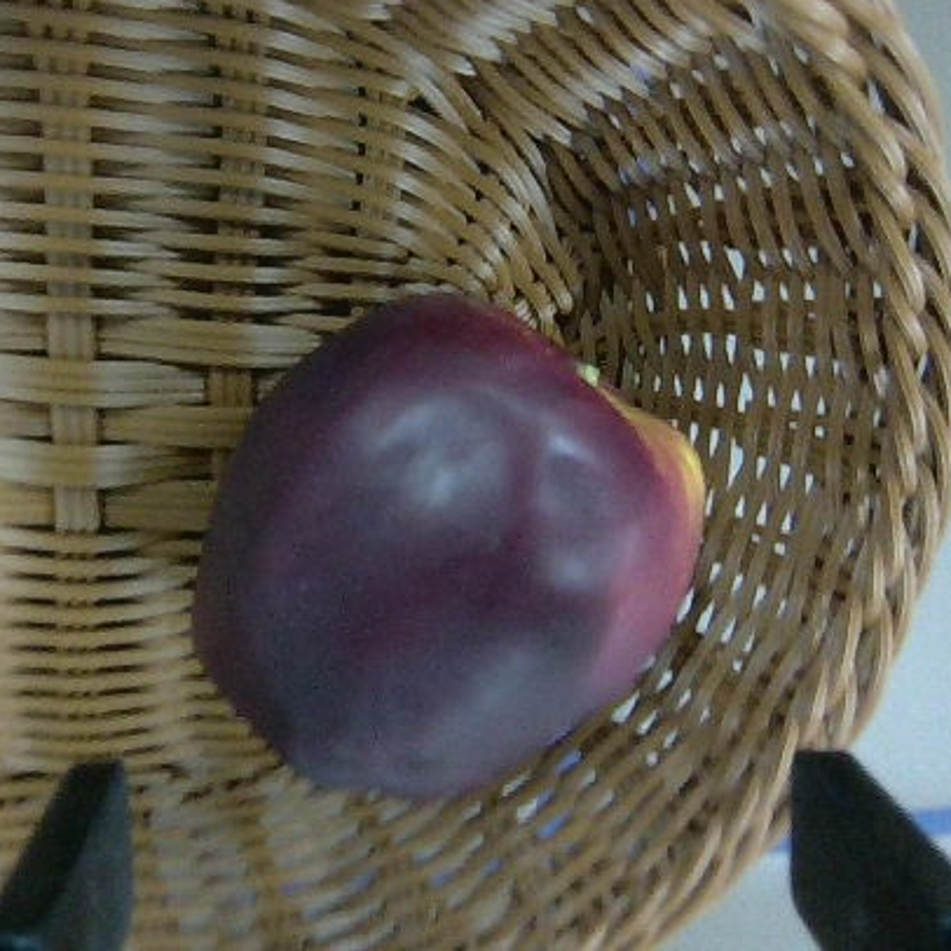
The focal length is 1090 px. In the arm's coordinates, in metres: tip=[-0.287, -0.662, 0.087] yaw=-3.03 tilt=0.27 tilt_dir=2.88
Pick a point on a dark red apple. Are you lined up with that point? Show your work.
Dark red apple: pixel (453, 535)
Where the gripper would land: (401, 694)
Gap right in the image ~ 0.008 m
Gap up in the image ~ 0.028 m
Image right, in the arm's axes = (cos(yaw), sin(yaw)) = (cos(-3.03), sin(-3.03)) = (-0.994, -0.111)
Image up, in the arm's axes = (-sin(yaw), cos(yaw)) = (0.111, -0.994)
Move = gap right * image right + gap up * image up = 0.008 * (-0.994, -0.111) + 0.028 * (0.111, -0.994) = (-0.005, -0.029) m
New position = tip + move = (-0.287, -0.662) + (-0.005, -0.029) = (-0.292, -0.691) m
Length of the move = sqrt((-0.005)**2 + (-0.029)**2) = 0.029 m
Lined up (within 0.02 m)? 0.029 >= 0.02, so no
